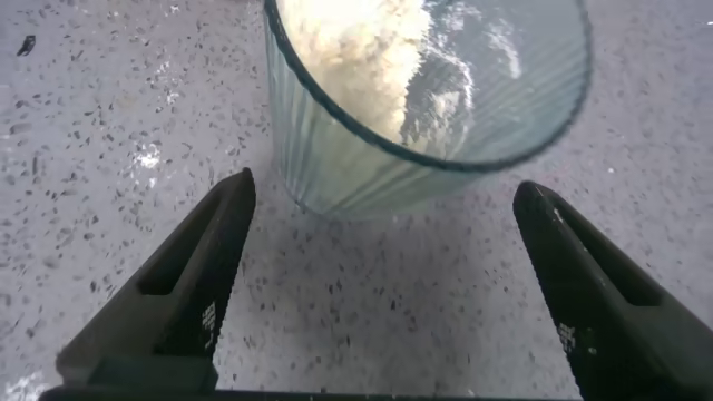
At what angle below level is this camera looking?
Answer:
70 deg.
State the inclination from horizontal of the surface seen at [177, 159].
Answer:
0 deg.
